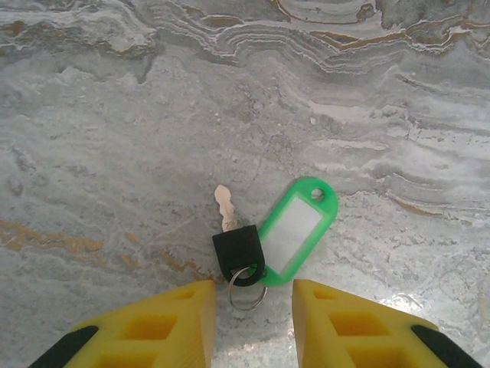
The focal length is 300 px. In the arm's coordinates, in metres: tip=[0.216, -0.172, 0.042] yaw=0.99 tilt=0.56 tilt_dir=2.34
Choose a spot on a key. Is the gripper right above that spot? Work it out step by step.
Key: pixel (237, 245)
Going straight down, the gripper lands at: (244, 280)
Error right in the image ~ -0.002 m
Error up in the image ~ 0.013 m
Image right, in the arm's axes = (cos(yaw), sin(yaw)) = (cos(0.99), sin(0.99)) = (0.549, 0.836)
Image up, in the arm's axes = (-sin(yaw), cos(yaw)) = (-0.836, 0.549)
Move = error right * image right + error up * image up = -0.002 * (0.549, 0.836) + 0.013 * (-0.836, 0.549) = (-0.012, 0.005) m
New position = tip + move = (0.216, -0.172) + (-0.012, 0.005) = (0.204, -0.167) m
Distance to move = sqrt((-0.012)**2 + 0.005**2) = 0.013 m
Lined up (within 0.02 m)? 0.013 < 0.02, so yes
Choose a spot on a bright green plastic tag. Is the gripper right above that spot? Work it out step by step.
Bright green plastic tag: pixel (305, 212)
Going straight down, the gripper lands at: (244, 280)
Error right in the image ~ 0.026 m
Error up in the image ~ 0.026 m
Image right, in the arm's axes = (cos(yaw), sin(yaw)) = (cos(0.99), sin(0.99)) = (0.549, 0.836)
Image up, in the arm's axes = (-sin(yaw), cos(yaw)) = (-0.836, 0.549)
Move = error right * image right + error up * image up = 0.026 * (0.549, 0.836) + 0.026 * (-0.836, 0.549) = (-0.007, 0.036) m
New position = tip + move = (0.216, -0.172) + (-0.007, 0.036) = (0.209, -0.136) m
Distance to move = sqrt((-0.007)**2 + 0.036**2) = 0.037 m
Lined up (within 0.02 m)? 0.037 >= 0.02, so no
